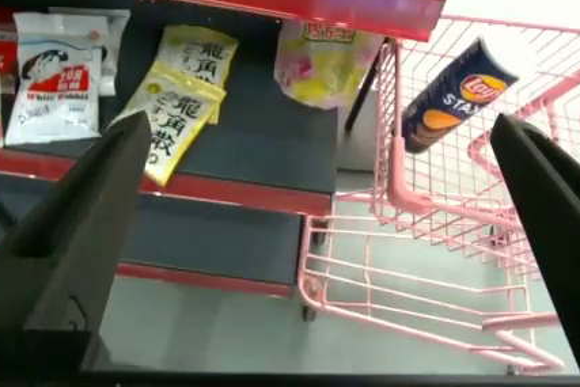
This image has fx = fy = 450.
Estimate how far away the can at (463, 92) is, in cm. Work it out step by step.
Physical size ≈ 6.7 cm
Edges: (444, 68), (479, 112)
Size in the image = √((479 − 444)² + (112 − 68)²) = 56 px
Distance = focal length × physical size ÷ size in the image = 450 × 6.7 ÷ 56 = 53.8 cm
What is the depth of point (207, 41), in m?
0.782
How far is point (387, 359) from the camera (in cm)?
106.7
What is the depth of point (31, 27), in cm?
70.2
